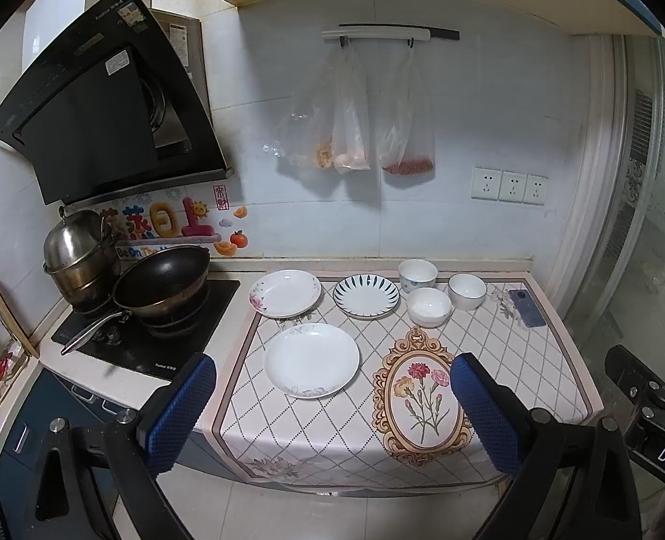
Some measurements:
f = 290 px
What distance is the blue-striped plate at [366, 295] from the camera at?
~0.805 m.
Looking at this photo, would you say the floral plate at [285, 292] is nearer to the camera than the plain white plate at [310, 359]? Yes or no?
No.
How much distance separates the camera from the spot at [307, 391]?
~0.555 m.
